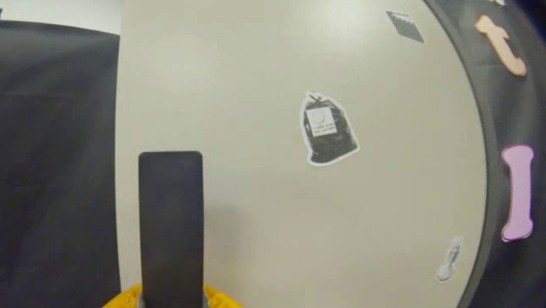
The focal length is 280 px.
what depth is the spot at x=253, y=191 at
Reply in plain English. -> In camera coordinates, the spot at x=253, y=191 has a depth of 16.8 centimetres.
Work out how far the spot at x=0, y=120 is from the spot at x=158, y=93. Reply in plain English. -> The spot at x=158, y=93 lies at a distance from the spot at x=0, y=120 of about 49.3 centimetres.
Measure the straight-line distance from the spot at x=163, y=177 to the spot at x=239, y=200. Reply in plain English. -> The distance from the spot at x=163, y=177 to the spot at x=239, y=200 is 6.2 centimetres.
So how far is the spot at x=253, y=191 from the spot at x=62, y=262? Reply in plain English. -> The spot at x=253, y=191 and the spot at x=62, y=262 are 53.1 centimetres apart.
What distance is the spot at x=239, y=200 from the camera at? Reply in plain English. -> Relative to the camera, the spot at x=239, y=200 sits at a depth of 16.5 centimetres.
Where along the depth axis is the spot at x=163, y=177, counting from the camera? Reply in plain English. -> The spot at x=163, y=177 is at a depth of 11.4 centimetres.
